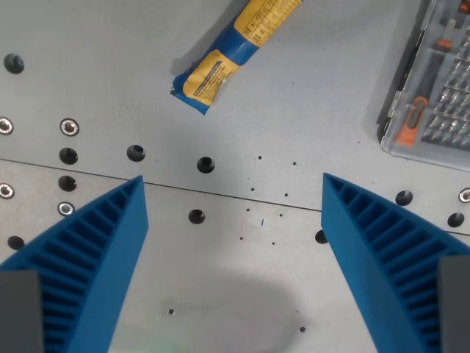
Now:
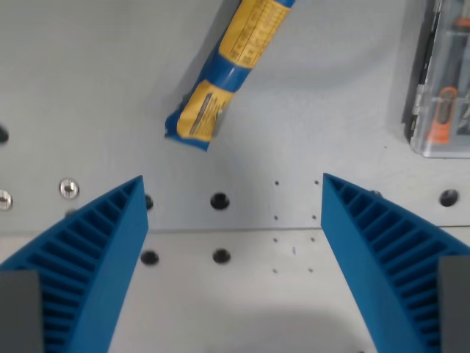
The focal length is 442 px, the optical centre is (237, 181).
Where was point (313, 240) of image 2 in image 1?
[281, 215]
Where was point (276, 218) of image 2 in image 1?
[253, 189]
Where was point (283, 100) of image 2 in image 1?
[279, 83]
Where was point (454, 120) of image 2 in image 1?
[421, 127]
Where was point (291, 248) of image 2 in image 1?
[260, 220]
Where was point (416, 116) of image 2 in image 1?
[389, 118]
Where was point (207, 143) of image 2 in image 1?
[207, 107]
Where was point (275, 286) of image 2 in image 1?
[239, 253]
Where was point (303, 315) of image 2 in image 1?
[260, 284]
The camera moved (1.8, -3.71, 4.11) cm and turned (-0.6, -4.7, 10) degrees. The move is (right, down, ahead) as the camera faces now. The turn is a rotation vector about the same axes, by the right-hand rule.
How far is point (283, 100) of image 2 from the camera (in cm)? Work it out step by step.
Match in image 1: (279, 83)
Lens distortion: small
Corrected for the turn = (279, 83) rotated by (0.6, 4.7, -10) degrees = (298, 68)
Shift in y = 68 − 100 = -32 px
Pixels from centre = 68 − 181 = -113 px
Depth = (focal length × move down − pixels from centre × move ahead) / shift = (442 × (-3.71) − (-113) × 4.11) / (-32) = (-1639.82 − (-464.43)) / (-32) = -1175.39 / (-32) = 36.7 cm
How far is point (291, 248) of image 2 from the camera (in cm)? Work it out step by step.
Match in image 1: (260, 220)
Lens distortion: small
Corrected for the turn = (260, 220) rotated by (0.6, 4.7, -10) degrees = (302, 208)
Shift in y = 208 − 248 = -40 px
Pixels from centre = 208 − 181 = 27 px
Depth = (focal length × move down − pixels from centre × move ahead) / shift = (442 × (-3.71) − 27 × 4.11) / (-40) = (-1639.82 − 110.97) / (-40) = -1750.79 / (-40) = 43.8 cm
